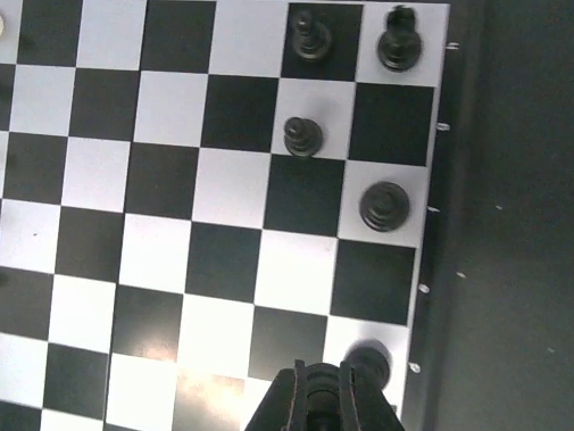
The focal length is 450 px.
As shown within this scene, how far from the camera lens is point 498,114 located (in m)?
0.18

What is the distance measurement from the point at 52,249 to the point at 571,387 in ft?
0.76

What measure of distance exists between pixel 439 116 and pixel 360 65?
37mm

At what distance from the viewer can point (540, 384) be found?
17.3 centimetres

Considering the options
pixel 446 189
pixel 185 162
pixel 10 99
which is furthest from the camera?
pixel 10 99

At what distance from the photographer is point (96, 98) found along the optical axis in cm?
20.5

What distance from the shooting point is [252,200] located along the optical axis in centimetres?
18.6

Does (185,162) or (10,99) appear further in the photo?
(10,99)

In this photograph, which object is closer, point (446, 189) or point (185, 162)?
point (446, 189)

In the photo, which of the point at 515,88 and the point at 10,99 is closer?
the point at 515,88

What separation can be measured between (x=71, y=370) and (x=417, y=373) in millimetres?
154

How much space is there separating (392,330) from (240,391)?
0.07 m

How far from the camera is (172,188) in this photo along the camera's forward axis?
7.67 inches

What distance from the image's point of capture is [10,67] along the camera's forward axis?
0.709ft

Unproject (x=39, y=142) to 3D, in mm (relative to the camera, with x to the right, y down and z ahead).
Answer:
(-114, -33, 211)

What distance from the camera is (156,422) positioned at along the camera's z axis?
0.19m

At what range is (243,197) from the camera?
0.19m

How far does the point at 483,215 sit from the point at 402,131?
0.162 ft

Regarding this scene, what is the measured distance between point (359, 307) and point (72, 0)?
0.19 m

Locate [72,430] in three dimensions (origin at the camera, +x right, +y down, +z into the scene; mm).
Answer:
(-98, 98, 202)

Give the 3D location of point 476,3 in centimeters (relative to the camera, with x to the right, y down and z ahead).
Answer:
(7.3, -8.1, 17.0)

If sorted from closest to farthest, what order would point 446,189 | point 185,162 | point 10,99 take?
point 446,189, point 185,162, point 10,99

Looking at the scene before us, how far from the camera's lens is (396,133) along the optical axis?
0.17m
